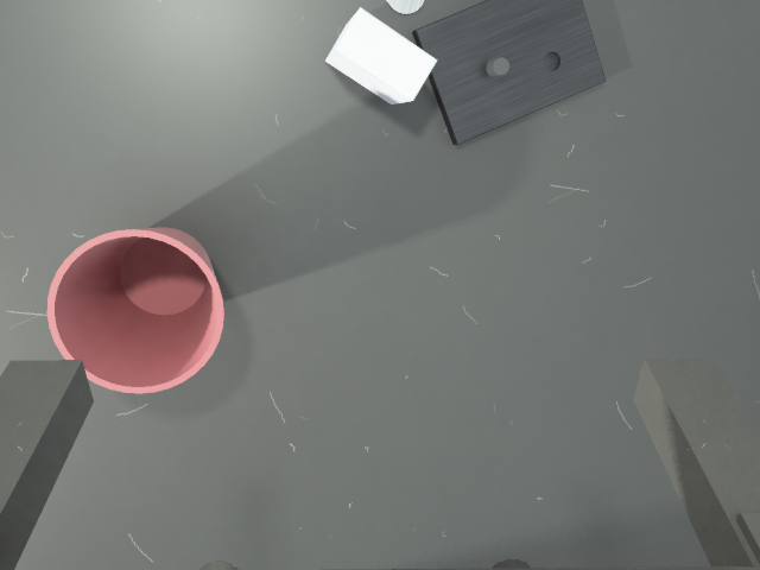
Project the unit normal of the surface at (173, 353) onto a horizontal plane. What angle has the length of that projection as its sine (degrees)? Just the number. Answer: 82
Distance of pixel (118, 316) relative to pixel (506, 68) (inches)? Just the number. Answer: 9.7
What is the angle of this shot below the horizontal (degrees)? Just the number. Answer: 74
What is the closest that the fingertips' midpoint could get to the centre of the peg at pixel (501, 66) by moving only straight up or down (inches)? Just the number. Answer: 5.3
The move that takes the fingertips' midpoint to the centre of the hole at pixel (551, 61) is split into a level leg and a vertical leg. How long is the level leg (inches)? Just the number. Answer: 6.5
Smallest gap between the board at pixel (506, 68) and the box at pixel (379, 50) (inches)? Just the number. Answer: 0.3
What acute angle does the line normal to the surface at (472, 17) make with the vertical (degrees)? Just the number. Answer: 0
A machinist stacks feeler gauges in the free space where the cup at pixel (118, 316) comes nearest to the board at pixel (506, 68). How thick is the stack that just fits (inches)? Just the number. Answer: 6.0
